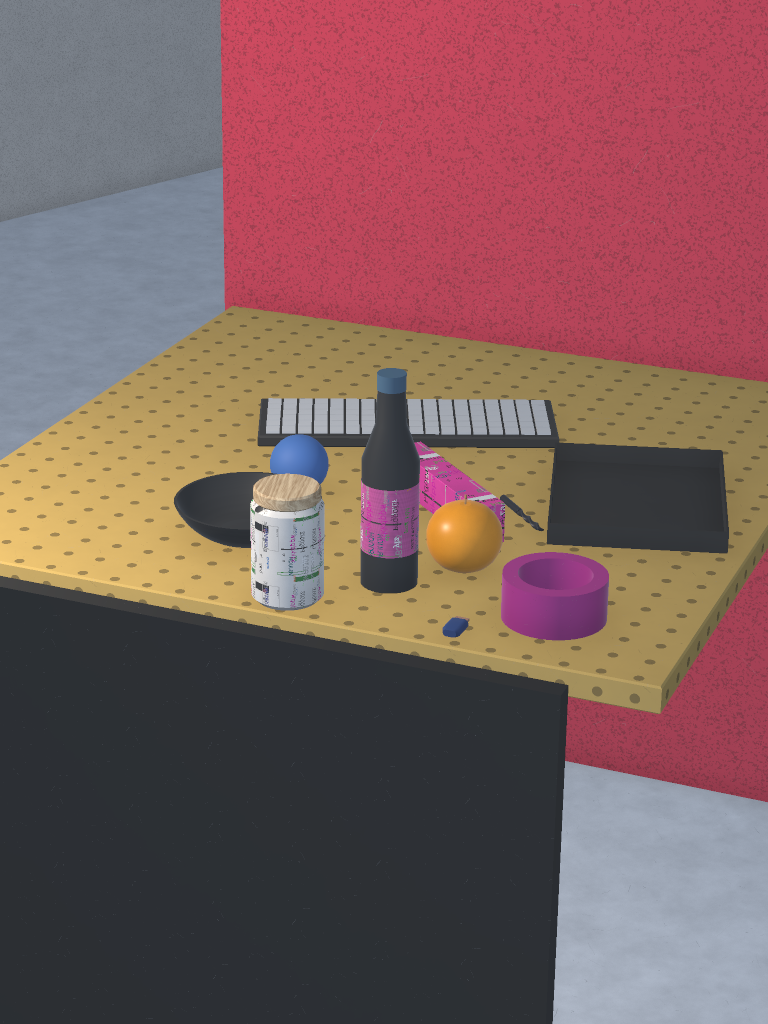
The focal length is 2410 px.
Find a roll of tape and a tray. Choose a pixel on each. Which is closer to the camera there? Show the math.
Roll of tape: at (554, 596), depth ≈ 237.6 cm
Tray: at (638, 498), depth ≈ 272.5 cm
Comparison: 237.6 < 272.5
Closer: roll of tape
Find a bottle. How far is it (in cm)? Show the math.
Pixel: (390, 493)
Edges: (389, 593), (391, 368)
Apparent size = √((391 − 389)² + (593 − 368)²) = 225 px
Real size ≈ 23.7 cm
Distance = focal length × real size ÷ apparent size = 2410 × 23.7 ÷ 225 = 253.9 cm
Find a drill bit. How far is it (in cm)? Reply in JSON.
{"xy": [520, 512], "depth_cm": 267.7}
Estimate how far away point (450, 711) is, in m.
1.975
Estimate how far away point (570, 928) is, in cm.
301.9
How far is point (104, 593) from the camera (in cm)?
251.5
